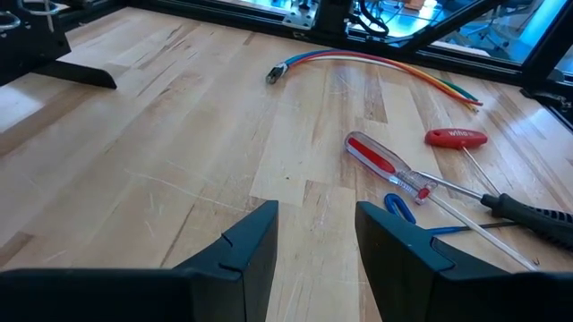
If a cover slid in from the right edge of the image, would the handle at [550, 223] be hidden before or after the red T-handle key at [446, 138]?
before

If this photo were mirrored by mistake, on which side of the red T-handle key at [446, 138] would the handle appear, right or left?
left

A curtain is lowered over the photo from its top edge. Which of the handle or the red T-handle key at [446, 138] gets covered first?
the red T-handle key

